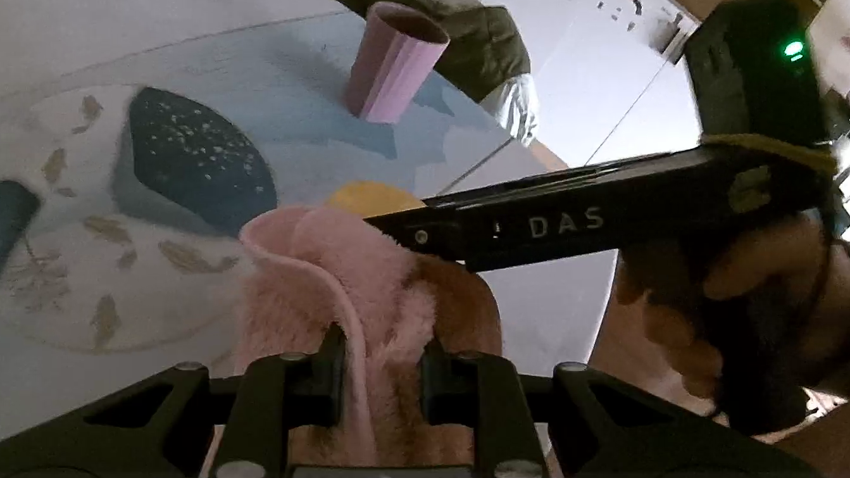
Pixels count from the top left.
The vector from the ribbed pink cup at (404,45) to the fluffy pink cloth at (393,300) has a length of 0.307 m.
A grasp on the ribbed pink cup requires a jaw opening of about 0.067 m.
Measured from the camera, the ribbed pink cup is 0.388 m away.
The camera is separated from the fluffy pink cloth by 0.134 m.
